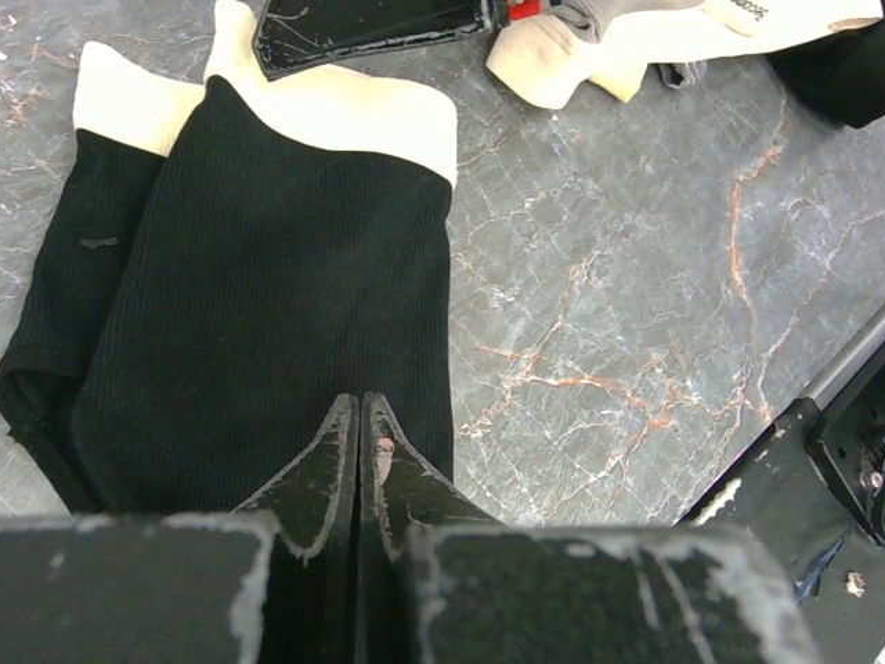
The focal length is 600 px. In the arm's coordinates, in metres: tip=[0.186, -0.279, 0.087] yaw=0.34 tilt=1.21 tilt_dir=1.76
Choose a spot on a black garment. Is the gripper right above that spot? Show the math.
Black garment: at (858, 72)
Where the gripper would land: (289, 442)
Error right in the image ~ 0.324 m
Error up in the image ~ 0.221 m
Image right, in the arm's axes = (cos(yaw), sin(yaw)) = (cos(0.34), sin(0.34)) = (0.943, 0.333)
Image up, in the arm's axes = (-sin(yaw), cos(yaw)) = (-0.333, 0.943)
Move = error right * image right + error up * image up = 0.324 * (0.943, 0.333) + 0.221 * (-0.333, 0.943) = (0.232, 0.316) m
Target = tip + move = (0.186, -0.279) + (0.232, 0.316) = (0.418, 0.037) m
Distance to move = sqrt(0.232**2 + 0.316**2) = 0.392 m
Lined up (within 0.02 m)? 0.392 >= 0.02, so no
